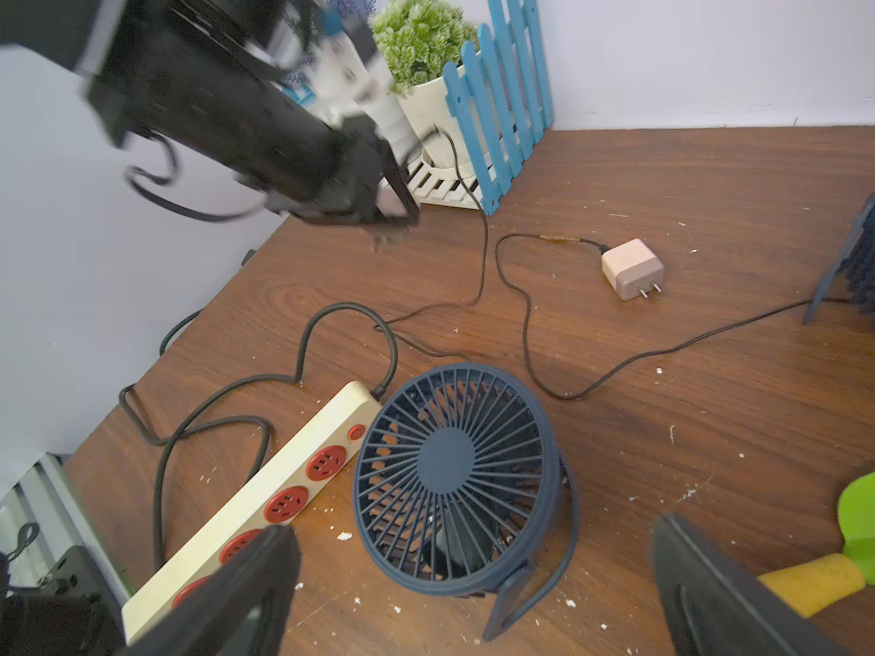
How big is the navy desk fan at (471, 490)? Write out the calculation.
True span: about 16.2 cm
Endpoints: (371, 425), (572, 556)
Apparent span = sqrt((572 - 371)^2 + (556 - 425)^2) = 240 px
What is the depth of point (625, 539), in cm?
25.2
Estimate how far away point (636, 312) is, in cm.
34.2
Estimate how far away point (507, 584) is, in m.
0.184
